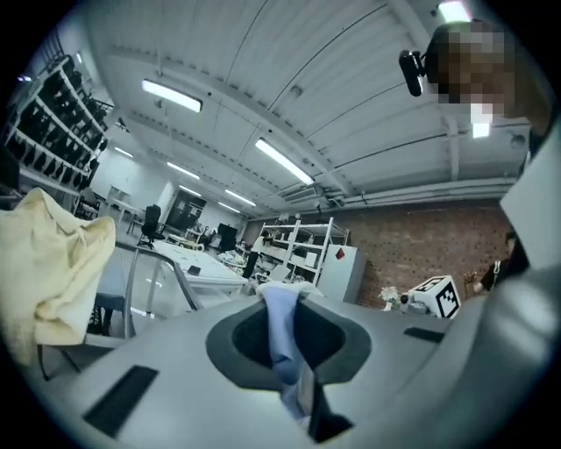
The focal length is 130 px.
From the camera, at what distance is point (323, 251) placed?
2.258m

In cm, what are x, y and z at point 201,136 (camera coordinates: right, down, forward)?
(-191.4, -210.3, 246.8)

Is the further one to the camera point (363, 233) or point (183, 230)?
point (183, 230)

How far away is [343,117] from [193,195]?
523.4cm

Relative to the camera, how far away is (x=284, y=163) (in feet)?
7.028

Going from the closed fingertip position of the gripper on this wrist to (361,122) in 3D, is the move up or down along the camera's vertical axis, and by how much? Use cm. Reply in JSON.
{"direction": "up", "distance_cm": 140.0}

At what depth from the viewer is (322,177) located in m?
2.763

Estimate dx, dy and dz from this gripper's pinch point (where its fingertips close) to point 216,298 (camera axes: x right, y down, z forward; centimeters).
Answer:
(-55.6, 55.9, 84.5)

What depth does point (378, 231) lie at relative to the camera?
2.159m

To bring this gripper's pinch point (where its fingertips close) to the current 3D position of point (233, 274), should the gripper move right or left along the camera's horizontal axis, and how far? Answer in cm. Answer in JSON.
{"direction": "left", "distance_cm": 45.3}

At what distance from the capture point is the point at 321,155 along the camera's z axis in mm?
2137

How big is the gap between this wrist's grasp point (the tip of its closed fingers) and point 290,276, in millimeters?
2889

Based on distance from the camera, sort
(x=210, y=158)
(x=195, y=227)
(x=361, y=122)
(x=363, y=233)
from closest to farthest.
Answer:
1. (x=361, y=122)
2. (x=363, y=233)
3. (x=210, y=158)
4. (x=195, y=227)

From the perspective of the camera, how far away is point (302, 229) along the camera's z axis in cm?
317.2

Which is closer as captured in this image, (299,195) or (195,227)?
(299,195)

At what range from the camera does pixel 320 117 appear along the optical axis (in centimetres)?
147.5

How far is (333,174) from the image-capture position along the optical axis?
2295mm

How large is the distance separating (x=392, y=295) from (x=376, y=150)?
1.961 m

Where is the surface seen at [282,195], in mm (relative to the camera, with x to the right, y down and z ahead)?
(7, -926, 4072)

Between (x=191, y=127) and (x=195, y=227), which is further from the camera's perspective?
(x=195, y=227)

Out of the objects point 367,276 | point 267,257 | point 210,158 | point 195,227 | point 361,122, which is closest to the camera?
point 361,122

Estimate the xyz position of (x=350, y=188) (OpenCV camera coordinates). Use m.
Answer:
(1.465, -0.811, 2.619)

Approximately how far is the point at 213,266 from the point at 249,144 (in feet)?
8.026

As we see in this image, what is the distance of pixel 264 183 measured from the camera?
3756mm

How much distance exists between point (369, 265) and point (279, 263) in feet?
6.746

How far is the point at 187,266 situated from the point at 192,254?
1.453 feet

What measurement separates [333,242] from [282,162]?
202.6cm
